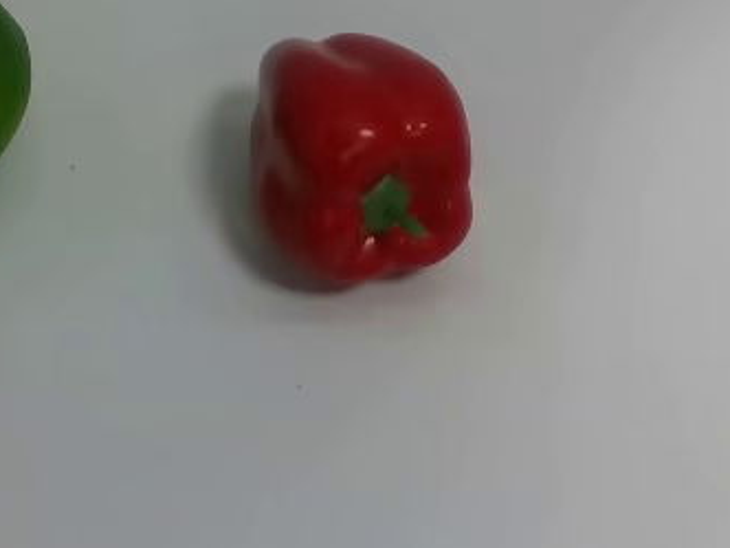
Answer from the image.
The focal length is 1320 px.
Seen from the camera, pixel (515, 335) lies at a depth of 452 mm.
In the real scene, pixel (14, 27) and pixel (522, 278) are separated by 198 mm, point to point.
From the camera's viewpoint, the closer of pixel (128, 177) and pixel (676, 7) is pixel (128, 177).
